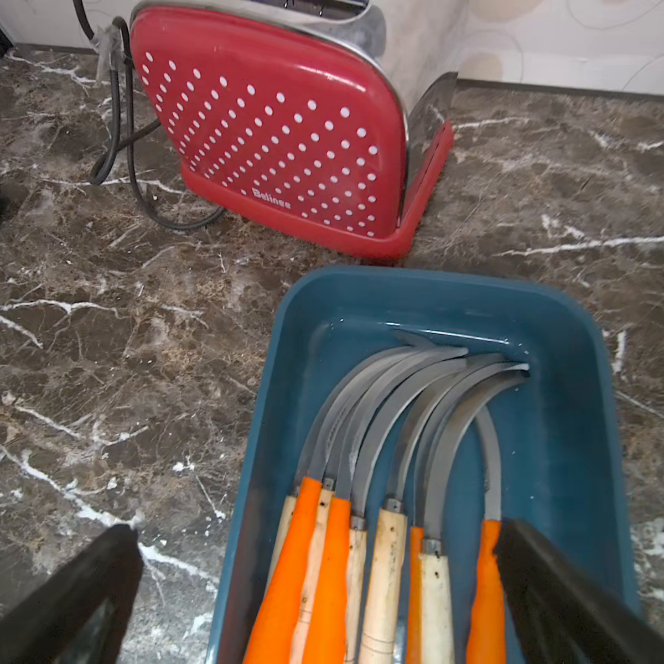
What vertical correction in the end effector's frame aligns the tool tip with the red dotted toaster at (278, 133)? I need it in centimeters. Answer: 8.6cm up.
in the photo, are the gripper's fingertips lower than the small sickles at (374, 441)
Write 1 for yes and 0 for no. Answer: 1.
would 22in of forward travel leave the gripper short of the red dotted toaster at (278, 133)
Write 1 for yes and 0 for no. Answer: 0
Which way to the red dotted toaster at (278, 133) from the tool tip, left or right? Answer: Left.
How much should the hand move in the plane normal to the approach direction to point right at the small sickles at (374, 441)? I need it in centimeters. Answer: 4.6cm to the right / 13.3cm down.
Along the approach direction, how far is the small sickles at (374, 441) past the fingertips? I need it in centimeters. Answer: 18.3cm.
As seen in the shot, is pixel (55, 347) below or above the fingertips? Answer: Above.
